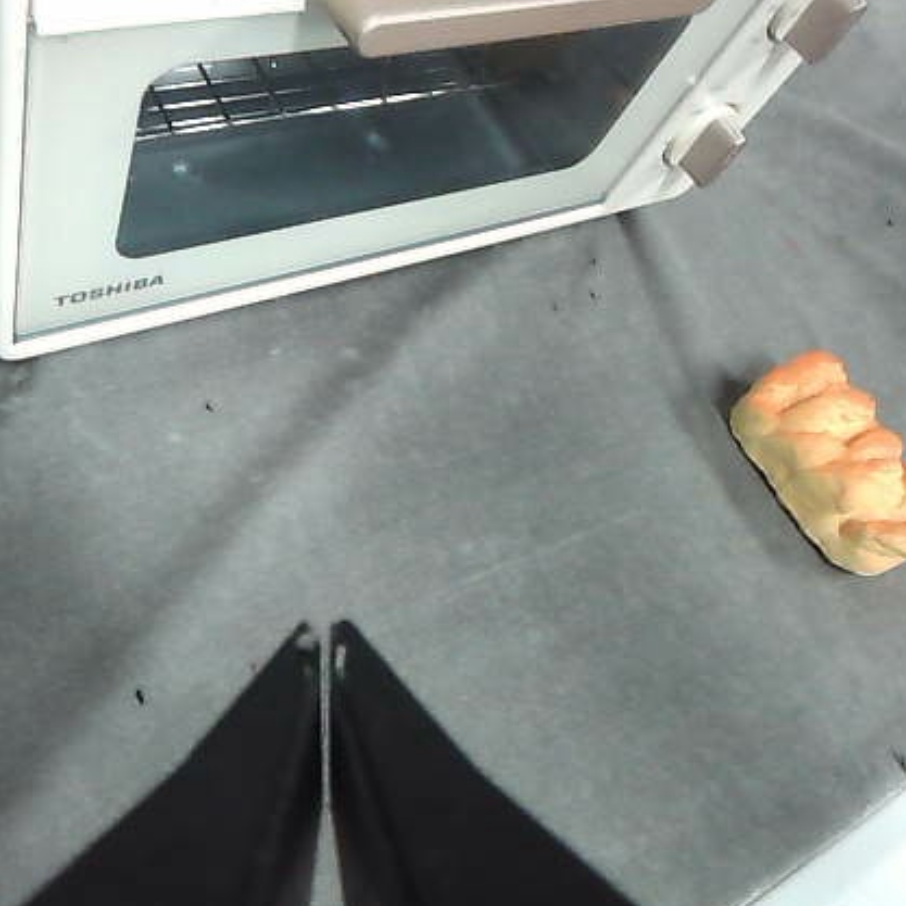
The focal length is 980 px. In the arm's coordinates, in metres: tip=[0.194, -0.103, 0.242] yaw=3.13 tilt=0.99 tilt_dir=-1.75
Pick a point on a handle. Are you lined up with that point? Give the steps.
Handle: at (394, 7)
Where the gripper would land, going straight down: (153, 897)
Error right in the picture ≈ 0.024 m
Error up in the picture ≈ 0.178 m
Picture right, in the arm's axes = (cos(yaw), sin(yaw)) = (cos(3.13), sin(3.13)) = (-1.000, 0.012)
Picture up, in the arm's axes = (-sin(yaw), cos(yaw)) = (-0.012, -1.000)
Move = error right · picture right + error up · picture up = 0.024 · (-1.000, 0.012) + 0.178 · (-0.012, -1.000) = (-0.026, -0.178) m
New position = tip + move = (0.194, -0.103) + (-0.026, -0.178) = (0.168, -0.281) m
Distance to move = √((-0.026)² + (-0.178)²) = 0.180 m
Lined up (within 0.02 m)? 0.180 ≥ 0.02, so no
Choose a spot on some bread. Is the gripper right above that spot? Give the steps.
Bread: at (867, 507)
Where the gripper would land, going straight down: (153, 897)
Error right in the picture ≈ 0.286 m
Error up in the picture ≈ 0.156 m
Picture right, in the arm's axes = (cos(yaw), sin(yaw)) = (cos(3.13), sin(3.13)) = (-1.000, 0.012)
Picture up, in the arm's axes = (-sin(yaw), cos(yaw)) = (-0.012, -1.000)
Move = error right · picture right + error up · picture up = 0.286 · (-1.000, 0.012) + 0.156 · (-0.012, -1.000) = (-0.288, -0.153) m
New position = tip + move = (0.194, -0.103) + (-0.288, -0.153) = (-0.094, -0.256) m
Distance to move = √((-0.288)² + (-0.153)²) = 0.326 m
Lined up (within 0.02 m)? 0.326 ≥ 0.02, so no
